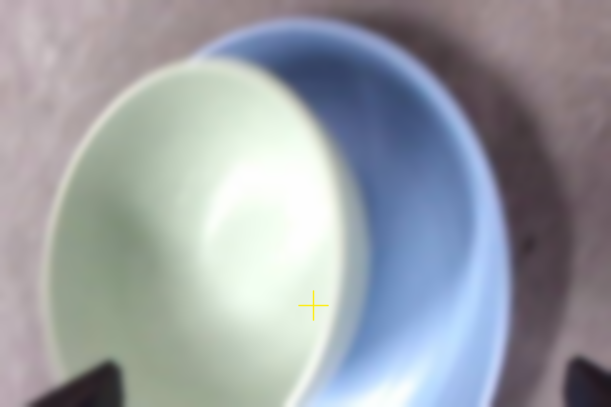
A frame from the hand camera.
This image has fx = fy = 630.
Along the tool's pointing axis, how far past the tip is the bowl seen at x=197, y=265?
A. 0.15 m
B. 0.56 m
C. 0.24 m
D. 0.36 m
A

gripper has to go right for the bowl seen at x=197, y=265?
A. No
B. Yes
A

